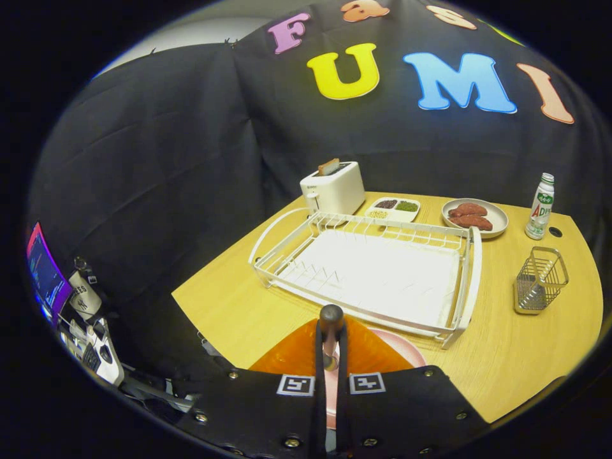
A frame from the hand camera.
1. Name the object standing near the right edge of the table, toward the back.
It is a bottle.
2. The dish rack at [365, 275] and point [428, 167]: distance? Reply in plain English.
I get 53.4 cm.
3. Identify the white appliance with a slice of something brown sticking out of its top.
It is a toaster.
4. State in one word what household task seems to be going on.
Dishwashing
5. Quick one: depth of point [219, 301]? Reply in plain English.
Depth: 44.0 cm.
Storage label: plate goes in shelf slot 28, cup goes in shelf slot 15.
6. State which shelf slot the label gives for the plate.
The plate goes in shelf slot 28.
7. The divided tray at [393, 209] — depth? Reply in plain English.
I'd estimate 61.8 cm.
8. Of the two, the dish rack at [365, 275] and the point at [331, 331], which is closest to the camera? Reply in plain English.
The point at [331, 331] is closer to the camera.
